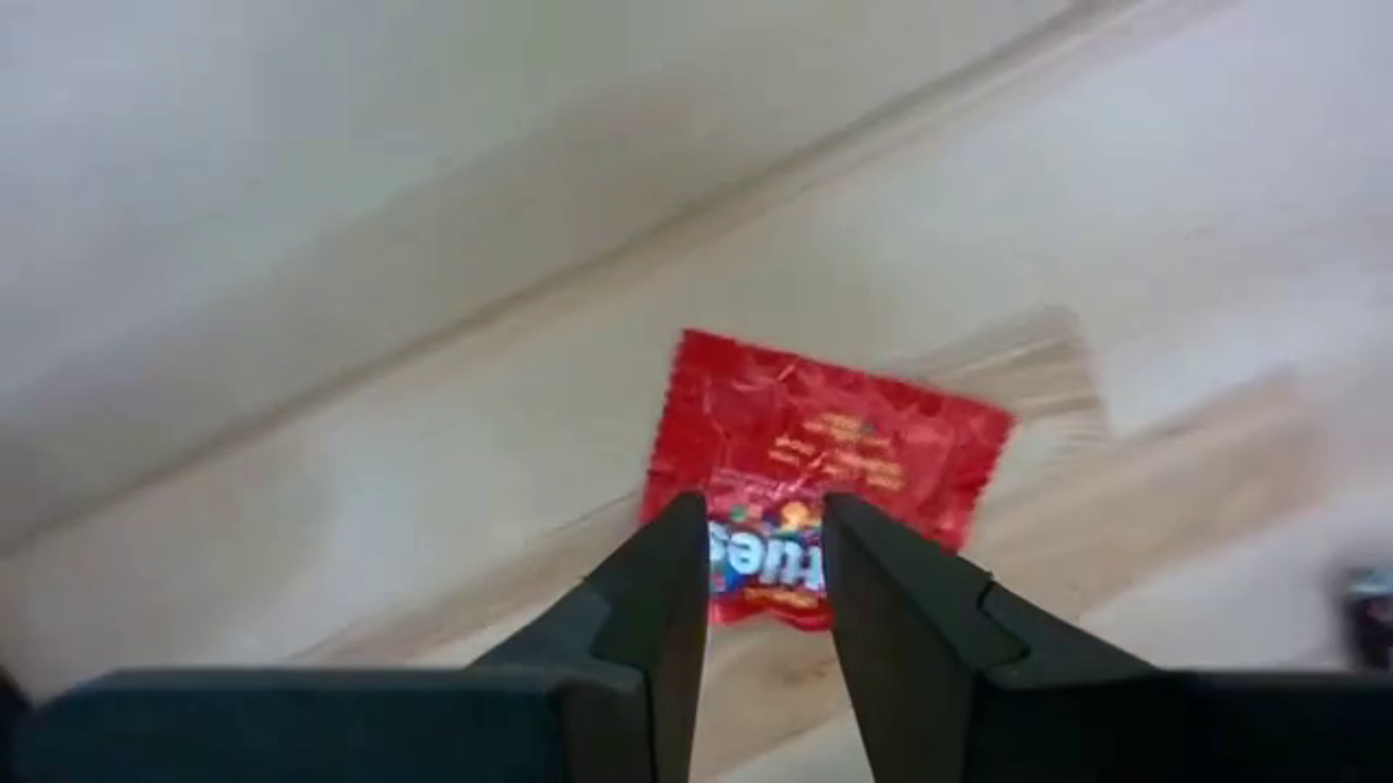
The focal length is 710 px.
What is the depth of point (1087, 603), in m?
0.191
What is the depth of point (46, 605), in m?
0.174
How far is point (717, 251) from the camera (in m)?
0.163
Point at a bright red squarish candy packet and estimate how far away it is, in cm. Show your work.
Location: (786, 427)
Endpoints: (784, 621), (849, 368)
Apparent size = sqrt((849 - 784)^2 + (621 - 368)^2) = 261 px
Physical size ≈ 6.8 cm
Depth = focal length * physical size / apparent size = 710 * 6.8 / 261 = 18.5 cm
